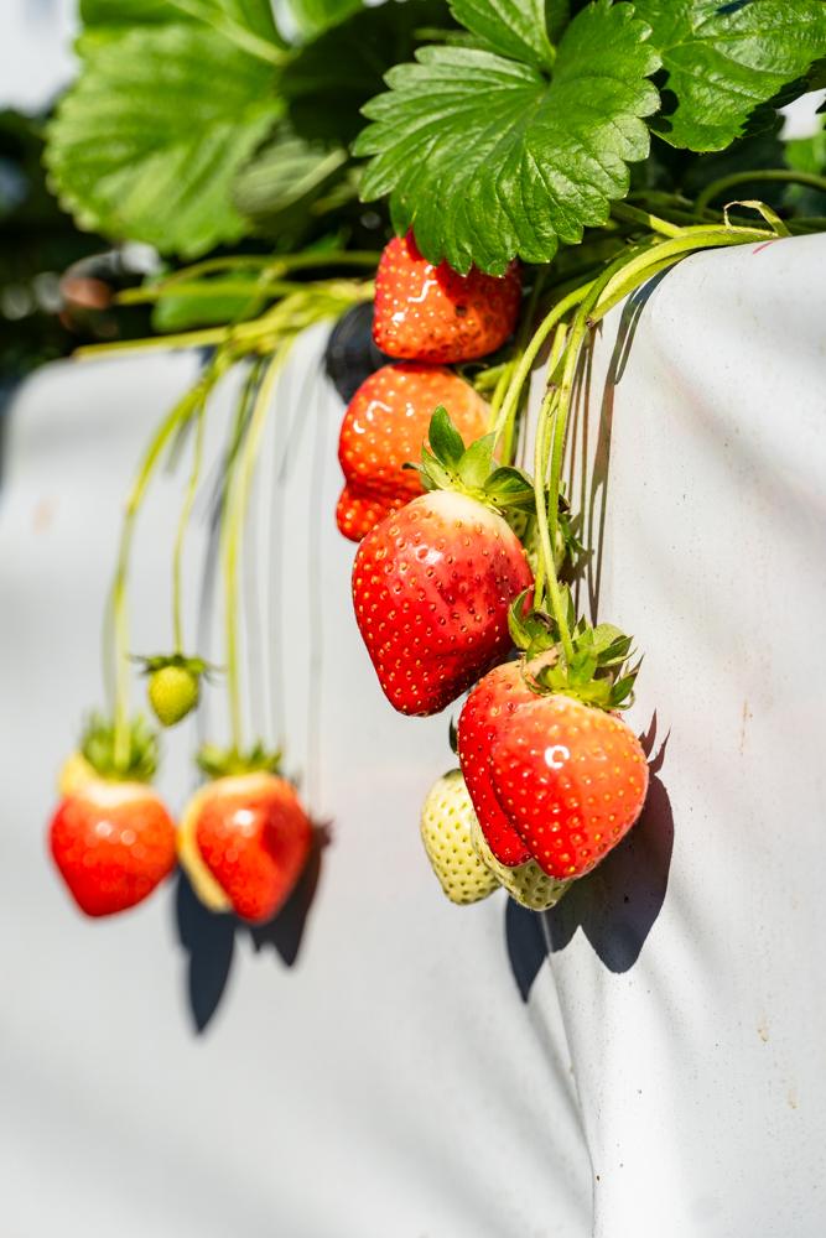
Operator: How far does the strawberry with white tip at pixel (110, 823) lie from the point of view of this shot?
Robot: 39.1 cm
Operator: Work out how far the unripe white strawberry at pixel (455, 841) is from the camera's viewpoint.
Robot: 28.9 cm
Operator: Range to the spot at pixel (760, 1007)?
Robot: 25.3 cm
Operator: I'm trying to figure out how much farther back the strawberry stem at pixel (237, 531) is than the spot at pixel (806, 435). Any idea?
Robot: 14.9 cm
Operator: Estimate how far from the lens the spot at pixel (16, 634) is.
Robot: 50.3 cm
Operator: Camera-to-strawberry at pixel (442, 576) range?
Robot: 25.7 cm
Operator: What is the depth value of the spot at pixel (789, 549)?
Robot: 24.2 cm
